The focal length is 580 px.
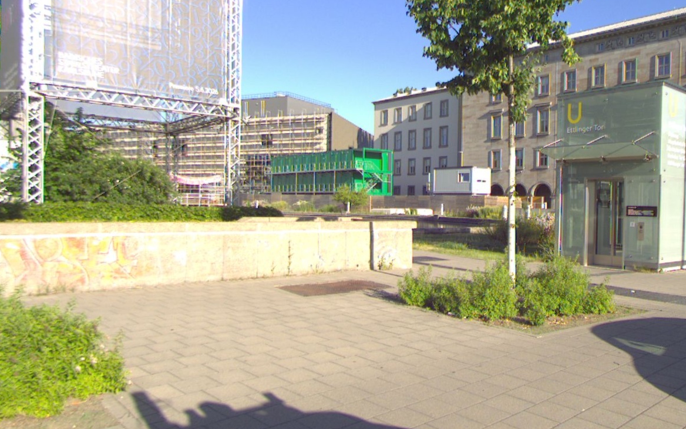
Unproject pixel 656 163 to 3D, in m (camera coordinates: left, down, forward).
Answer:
(-7.16, -1.12, 12.64)

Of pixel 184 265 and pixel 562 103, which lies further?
pixel 562 103

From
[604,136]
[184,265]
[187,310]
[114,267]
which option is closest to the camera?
[187,310]

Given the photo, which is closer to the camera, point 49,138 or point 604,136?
point 604,136

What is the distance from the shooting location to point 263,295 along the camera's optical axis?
27.3ft

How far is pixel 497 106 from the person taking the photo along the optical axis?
237 feet

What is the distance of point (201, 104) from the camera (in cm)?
1645

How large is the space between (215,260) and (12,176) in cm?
908

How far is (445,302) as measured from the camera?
7.46 metres

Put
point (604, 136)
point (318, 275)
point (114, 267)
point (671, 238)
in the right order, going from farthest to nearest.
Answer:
point (604, 136) > point (671, 238) > point (318, 275) > point (114, 267)

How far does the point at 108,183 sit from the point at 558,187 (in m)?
11.4

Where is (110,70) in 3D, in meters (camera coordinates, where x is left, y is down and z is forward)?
(5.64, -3.40, 15.04)

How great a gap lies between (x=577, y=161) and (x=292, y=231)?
798cm

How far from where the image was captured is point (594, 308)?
7.62 metres

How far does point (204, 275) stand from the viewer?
9.55 meters

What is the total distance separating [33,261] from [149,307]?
1.98 metres

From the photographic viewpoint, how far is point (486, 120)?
7378cm

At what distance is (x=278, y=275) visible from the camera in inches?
399

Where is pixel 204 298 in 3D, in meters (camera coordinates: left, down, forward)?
(1.80, 1.07, 7.93)

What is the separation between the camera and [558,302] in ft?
23.9

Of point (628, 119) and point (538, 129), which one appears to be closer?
point (628, 119)

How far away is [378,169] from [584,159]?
204 ft

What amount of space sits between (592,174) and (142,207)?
36.0 ft
